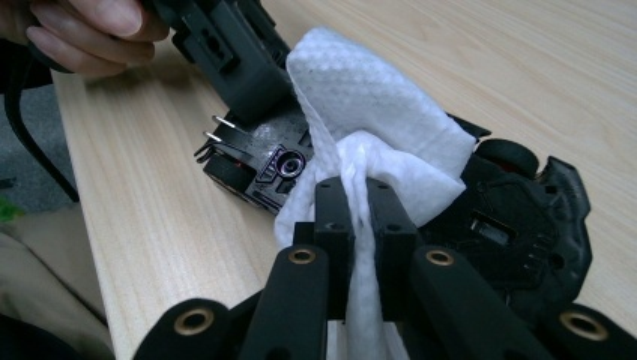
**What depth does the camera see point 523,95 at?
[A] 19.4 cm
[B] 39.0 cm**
A

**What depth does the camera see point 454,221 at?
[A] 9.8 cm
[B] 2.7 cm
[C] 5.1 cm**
A

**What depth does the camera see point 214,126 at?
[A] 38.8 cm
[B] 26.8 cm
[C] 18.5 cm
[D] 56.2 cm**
C

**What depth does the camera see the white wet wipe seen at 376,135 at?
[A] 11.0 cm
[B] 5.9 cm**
A

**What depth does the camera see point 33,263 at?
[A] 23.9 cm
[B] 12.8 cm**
A

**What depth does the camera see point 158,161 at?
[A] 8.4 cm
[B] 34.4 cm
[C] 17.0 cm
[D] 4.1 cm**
C

